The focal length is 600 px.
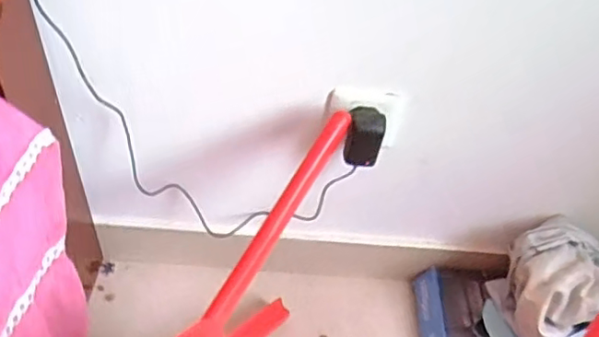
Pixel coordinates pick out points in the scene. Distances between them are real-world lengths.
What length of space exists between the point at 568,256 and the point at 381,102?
32.7 cm

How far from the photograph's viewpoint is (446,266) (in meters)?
0.901

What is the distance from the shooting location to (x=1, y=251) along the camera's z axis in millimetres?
504

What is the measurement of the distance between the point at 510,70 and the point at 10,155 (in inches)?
42.75

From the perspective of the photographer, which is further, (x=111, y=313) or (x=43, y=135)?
(x=111, y=313)

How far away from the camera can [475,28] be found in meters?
1.256

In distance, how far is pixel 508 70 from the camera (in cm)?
131.4

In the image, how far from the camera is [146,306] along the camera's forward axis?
0.908 m

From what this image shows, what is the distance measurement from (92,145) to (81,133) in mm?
23

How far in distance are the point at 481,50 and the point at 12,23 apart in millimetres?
967

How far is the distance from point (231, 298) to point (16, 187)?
238mm

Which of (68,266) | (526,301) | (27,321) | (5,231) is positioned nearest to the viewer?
(5,231)

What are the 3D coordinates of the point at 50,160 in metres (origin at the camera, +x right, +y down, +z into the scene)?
(-0.230, -0.007, 0.555)

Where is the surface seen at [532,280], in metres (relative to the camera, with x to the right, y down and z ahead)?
(0.296, 0.142, 0.766)

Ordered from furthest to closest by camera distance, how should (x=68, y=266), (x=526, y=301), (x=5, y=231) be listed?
(x=526, y=301), (x=68, y=266), (x=5, y=231)

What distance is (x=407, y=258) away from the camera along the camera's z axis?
917 mm

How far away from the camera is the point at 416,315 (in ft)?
2.964

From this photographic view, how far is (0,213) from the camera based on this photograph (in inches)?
19.42

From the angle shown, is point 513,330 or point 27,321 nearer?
point 27,321

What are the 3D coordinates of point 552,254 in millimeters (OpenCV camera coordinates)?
(327, 111, 778)

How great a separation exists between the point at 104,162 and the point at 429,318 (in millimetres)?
508

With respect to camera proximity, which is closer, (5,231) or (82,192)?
(5,231)

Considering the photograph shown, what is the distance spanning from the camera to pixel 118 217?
859 millimetres
